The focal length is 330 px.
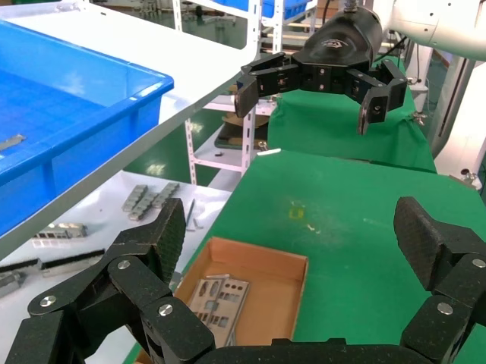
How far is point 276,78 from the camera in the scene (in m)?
0.315

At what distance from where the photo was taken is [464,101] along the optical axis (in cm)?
159.5

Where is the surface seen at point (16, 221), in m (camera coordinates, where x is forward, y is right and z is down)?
(0.282, -0.184, 0.032)

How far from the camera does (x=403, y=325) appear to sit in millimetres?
500

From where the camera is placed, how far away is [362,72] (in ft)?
0.977

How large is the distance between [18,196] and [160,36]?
2.060ft

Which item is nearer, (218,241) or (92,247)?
(218,241)

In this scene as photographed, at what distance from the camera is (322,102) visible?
137.7 centimetres

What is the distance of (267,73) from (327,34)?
0.086 meters

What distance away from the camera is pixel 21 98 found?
1.483ft

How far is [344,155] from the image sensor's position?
1413 millimetres

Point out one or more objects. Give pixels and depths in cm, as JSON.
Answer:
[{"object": "box", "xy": [277, 266], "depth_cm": 57.3}]

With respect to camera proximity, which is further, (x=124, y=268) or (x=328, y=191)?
(x=328, y=191)

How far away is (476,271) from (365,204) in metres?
0.699

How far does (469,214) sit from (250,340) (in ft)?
1.941

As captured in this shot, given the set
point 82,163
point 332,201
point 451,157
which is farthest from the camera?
point 451,157

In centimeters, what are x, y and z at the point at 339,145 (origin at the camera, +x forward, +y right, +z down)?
(140.5, 42.0, -15.9)

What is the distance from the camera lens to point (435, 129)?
1808mm
